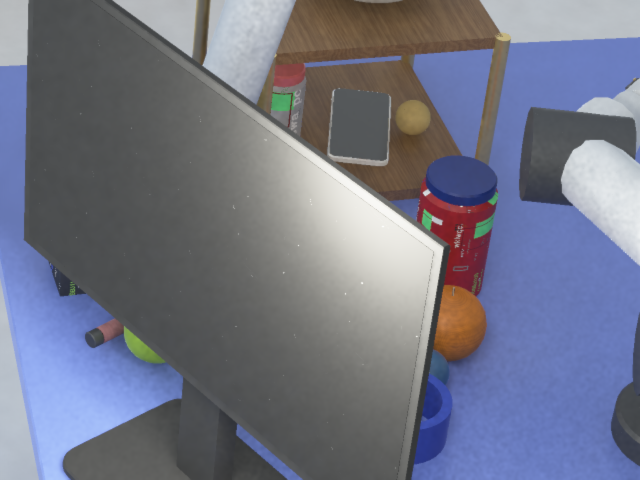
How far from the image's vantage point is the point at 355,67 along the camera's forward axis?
2767 mm

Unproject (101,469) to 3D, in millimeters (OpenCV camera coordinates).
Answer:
(-215, 226, 2147)

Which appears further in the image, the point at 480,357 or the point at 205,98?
the point at 480,357

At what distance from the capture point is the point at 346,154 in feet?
8.520

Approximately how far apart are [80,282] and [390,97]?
2.212ft

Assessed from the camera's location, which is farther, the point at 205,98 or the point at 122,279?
the point at 122,279

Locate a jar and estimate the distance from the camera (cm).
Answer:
(460, 215), 234.1 cm

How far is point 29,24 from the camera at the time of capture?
2059 millimetres

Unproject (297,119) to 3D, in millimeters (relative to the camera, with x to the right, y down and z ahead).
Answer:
(-27, -143, 2589)

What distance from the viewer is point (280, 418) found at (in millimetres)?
1967

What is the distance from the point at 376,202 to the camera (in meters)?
1.748

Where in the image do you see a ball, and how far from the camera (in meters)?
(413,117), 2.629 meters

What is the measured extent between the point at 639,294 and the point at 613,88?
42.9 centimetres

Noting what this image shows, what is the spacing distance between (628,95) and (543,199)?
0.168 m

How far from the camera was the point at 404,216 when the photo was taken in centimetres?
173.2

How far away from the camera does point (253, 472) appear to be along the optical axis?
2.164 metres

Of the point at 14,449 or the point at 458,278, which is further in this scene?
the point at 14,449

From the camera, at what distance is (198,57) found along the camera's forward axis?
8.828 ft

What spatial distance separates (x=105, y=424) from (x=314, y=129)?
57.9 centimetres
